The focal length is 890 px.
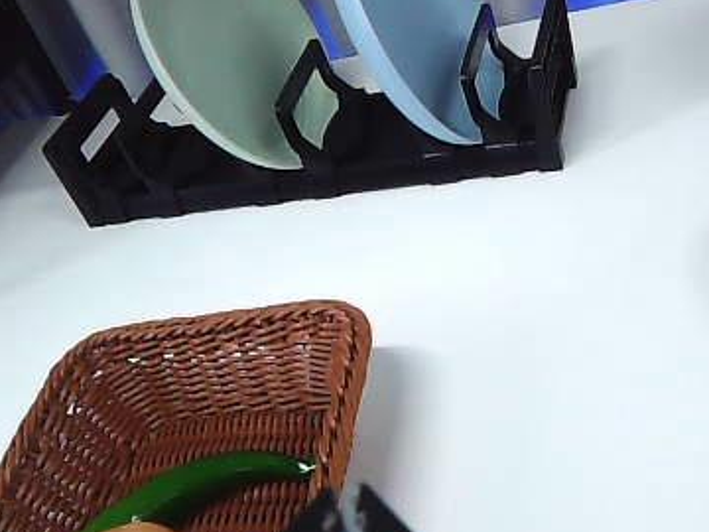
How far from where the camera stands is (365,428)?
0.481m

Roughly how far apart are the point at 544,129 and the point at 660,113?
92 millimetres

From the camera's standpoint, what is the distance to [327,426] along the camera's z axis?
40.4cm

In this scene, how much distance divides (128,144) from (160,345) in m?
0.265

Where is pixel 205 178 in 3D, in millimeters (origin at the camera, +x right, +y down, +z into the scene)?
(-116, -68, 702)

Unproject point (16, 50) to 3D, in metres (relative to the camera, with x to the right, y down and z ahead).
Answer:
(-0.321, -0.204, 0.865)

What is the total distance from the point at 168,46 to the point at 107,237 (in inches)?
6.92

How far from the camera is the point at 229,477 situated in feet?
1.440

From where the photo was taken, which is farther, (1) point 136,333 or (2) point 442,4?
(2) point 442,4

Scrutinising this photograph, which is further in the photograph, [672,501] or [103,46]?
[103,46]

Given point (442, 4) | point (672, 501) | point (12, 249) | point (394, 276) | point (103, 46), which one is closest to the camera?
point (672, 501)

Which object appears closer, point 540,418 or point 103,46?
point 540,418

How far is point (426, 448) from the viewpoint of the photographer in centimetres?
45.8

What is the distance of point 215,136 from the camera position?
61.7cm

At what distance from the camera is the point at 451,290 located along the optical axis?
0.549m

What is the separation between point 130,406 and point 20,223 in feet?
1.101

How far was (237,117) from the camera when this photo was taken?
651 mm

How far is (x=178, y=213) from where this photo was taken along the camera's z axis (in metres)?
0.713

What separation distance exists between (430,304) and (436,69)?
180mm

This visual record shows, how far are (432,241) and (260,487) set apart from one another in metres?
0.218

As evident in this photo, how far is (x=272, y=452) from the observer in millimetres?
449

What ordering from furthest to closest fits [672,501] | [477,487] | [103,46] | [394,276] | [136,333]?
[103,46] > [394,276] > [136,333] > [477,487] > [672,501]

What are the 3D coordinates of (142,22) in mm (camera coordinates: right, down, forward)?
(-140, -160, 602)
